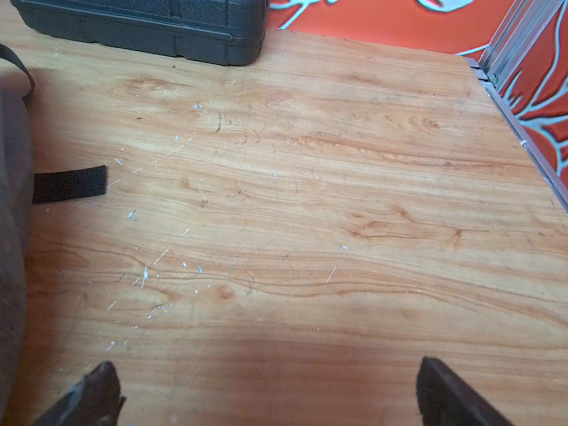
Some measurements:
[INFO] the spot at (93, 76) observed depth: 28.0 centimeters.
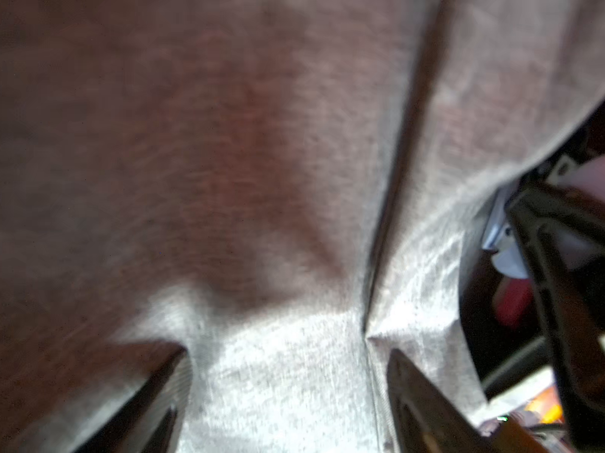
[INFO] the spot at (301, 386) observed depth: 12.0 centimeters.
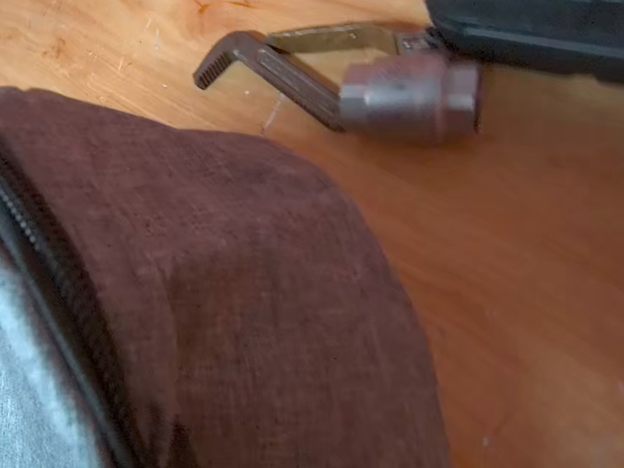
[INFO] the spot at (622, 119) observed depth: 29.4 centimeters.
